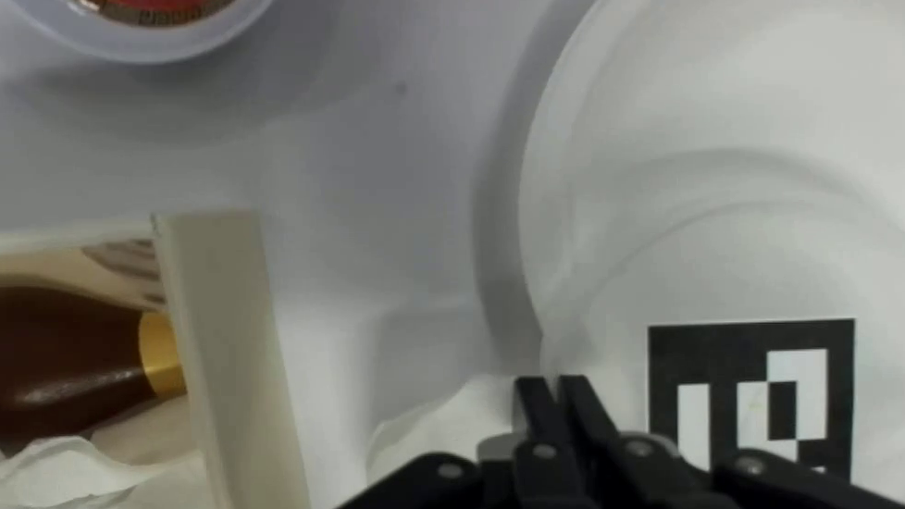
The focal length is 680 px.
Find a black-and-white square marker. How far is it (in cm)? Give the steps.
Pixel: (750, 378)
Edge pixels: (649, 399), (852, 399)
Span in pixels = 852 - 649 = 203 px
True span ≈ 5.6 cm
Distance from the camera = focal length · true span / span in pixels = 680 · 5.6 / 203 = 18.8 cm
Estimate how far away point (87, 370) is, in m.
0.17
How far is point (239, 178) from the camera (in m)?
0.18
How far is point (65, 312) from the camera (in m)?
0.17
